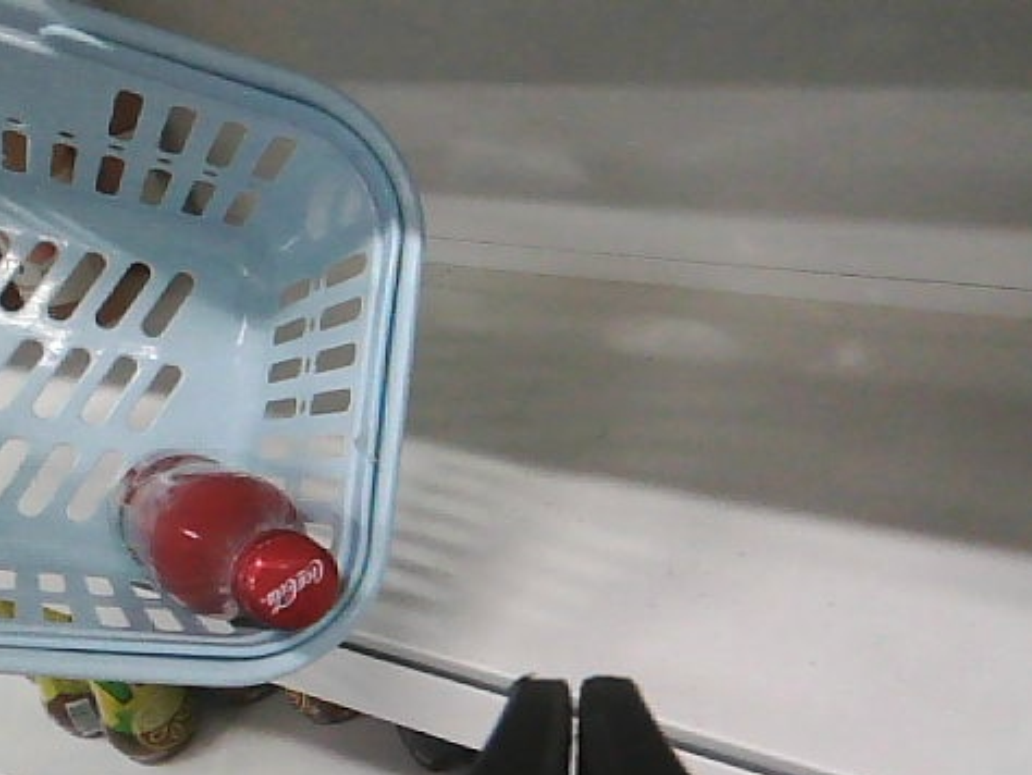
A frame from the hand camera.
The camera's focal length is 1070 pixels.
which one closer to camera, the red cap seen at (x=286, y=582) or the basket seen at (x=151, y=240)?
the red cap
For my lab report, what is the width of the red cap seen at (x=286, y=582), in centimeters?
3.4 cm
